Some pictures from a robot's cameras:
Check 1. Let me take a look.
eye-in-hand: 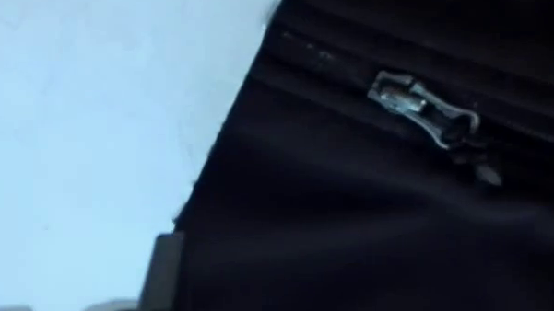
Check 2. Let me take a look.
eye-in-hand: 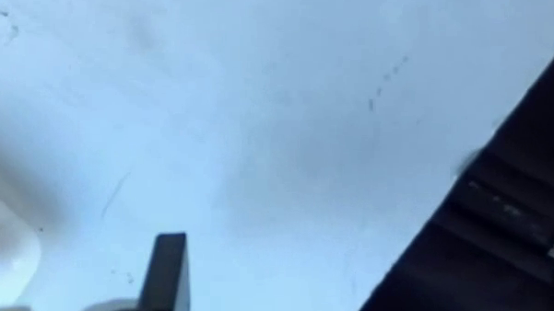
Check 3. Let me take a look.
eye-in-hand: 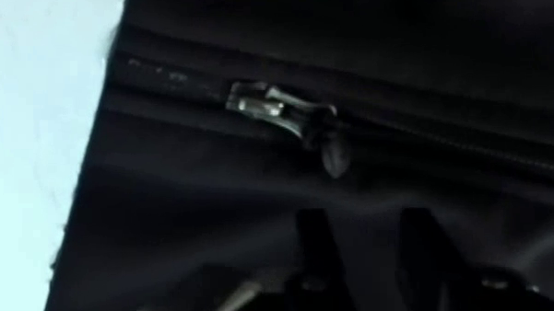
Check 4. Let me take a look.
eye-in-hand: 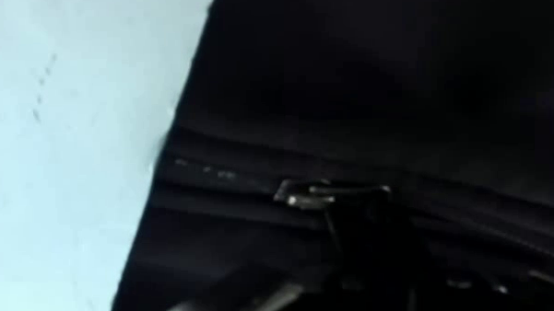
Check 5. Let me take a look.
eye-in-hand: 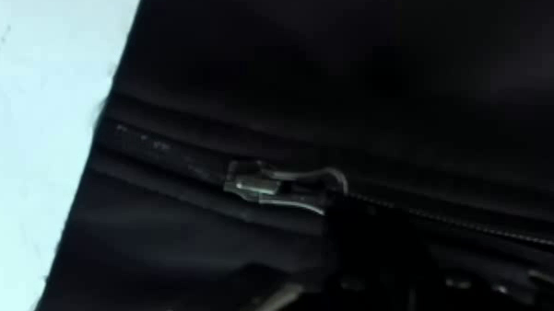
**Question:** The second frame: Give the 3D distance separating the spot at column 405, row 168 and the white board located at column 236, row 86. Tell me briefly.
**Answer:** Approximately 1.8 in.

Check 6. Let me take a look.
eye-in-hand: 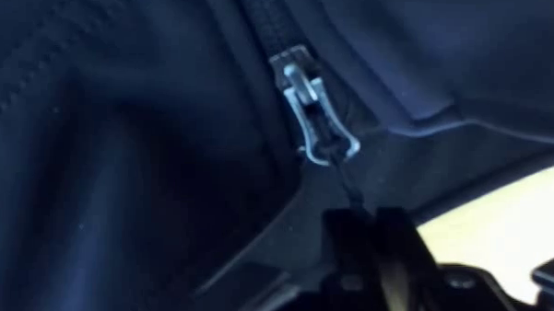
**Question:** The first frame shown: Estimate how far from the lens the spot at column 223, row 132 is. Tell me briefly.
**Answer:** Close to 7.2 in.

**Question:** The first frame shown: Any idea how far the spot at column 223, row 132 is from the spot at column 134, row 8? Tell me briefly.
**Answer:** Estimated: 1.6 in.

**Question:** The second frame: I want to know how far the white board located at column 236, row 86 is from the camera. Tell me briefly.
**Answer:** About 6.8 in.

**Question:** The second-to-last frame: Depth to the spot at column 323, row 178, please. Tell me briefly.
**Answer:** 7.2 in or so.

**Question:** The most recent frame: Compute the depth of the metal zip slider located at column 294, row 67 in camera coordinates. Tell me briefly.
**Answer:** Maybe 6.6 in.

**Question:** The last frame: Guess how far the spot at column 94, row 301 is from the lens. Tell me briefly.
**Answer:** Around 6.5 in.

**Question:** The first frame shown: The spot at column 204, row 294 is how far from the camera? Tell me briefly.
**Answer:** Approximately 7.9 in.

